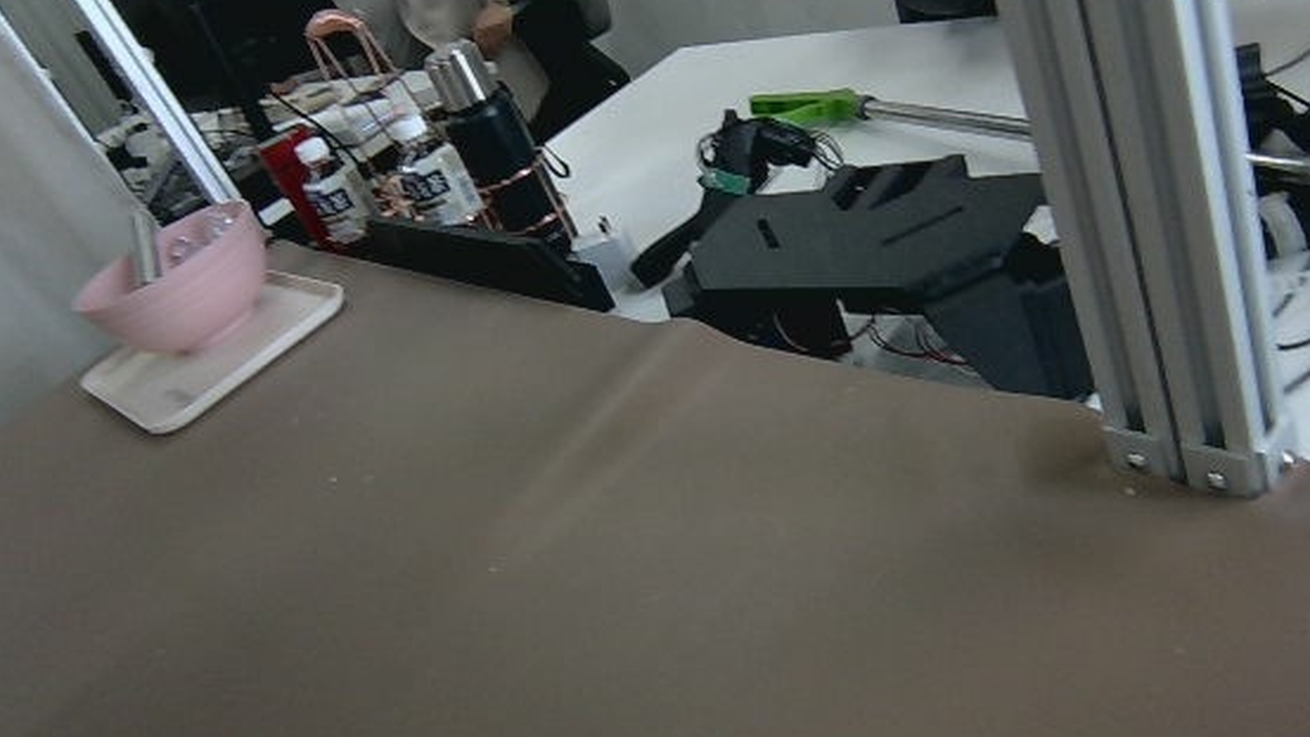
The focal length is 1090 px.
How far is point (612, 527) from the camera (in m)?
0.598
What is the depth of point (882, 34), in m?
1.352
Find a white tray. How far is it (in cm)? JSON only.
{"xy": [159, 389], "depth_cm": 108.1}
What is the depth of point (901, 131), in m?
1.077
